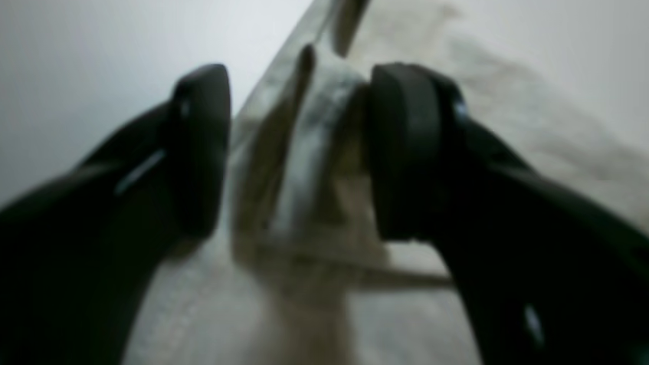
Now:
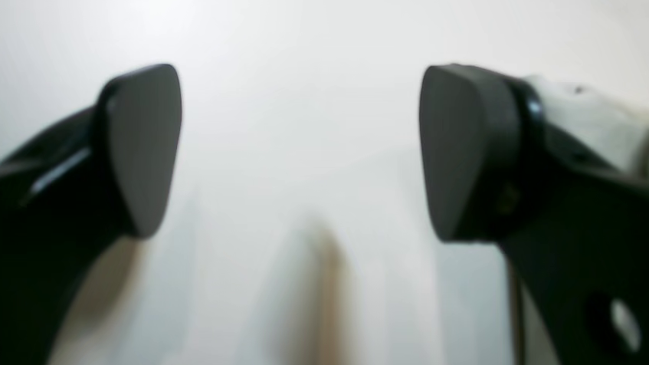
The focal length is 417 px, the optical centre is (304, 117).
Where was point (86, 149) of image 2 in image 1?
on the gripper
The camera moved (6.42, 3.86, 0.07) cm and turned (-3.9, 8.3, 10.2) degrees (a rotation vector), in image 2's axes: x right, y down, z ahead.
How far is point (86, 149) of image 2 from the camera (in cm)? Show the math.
Match in image 1: it moves with the camera, so can't triangulate
Estimated depth ≈ 7.0 cm
